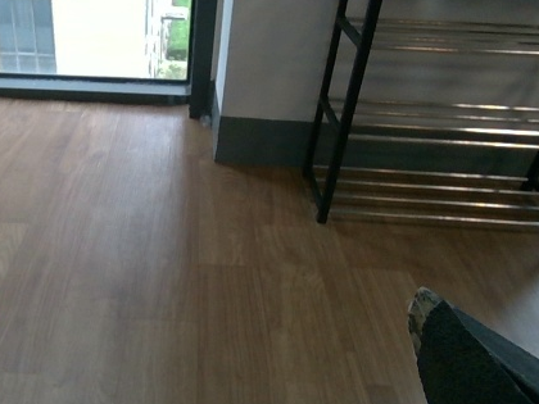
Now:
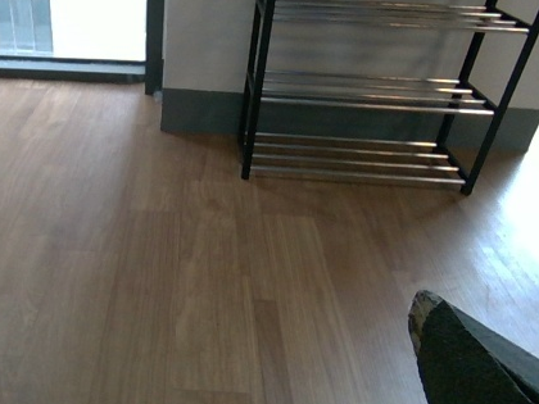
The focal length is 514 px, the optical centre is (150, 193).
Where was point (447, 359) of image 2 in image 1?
on the gripper
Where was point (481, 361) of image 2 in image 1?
on the gripper
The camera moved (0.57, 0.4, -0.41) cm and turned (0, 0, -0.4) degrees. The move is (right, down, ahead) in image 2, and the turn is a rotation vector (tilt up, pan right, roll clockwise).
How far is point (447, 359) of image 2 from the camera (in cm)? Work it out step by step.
Match in image 1: it moves with the camera, so can't triangulate
Depth by eye: about 8.5 cm
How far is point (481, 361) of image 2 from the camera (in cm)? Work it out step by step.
Match in image 1: it moves with the camera, so can't triangulate
Depth by eye: about 7.8 cm
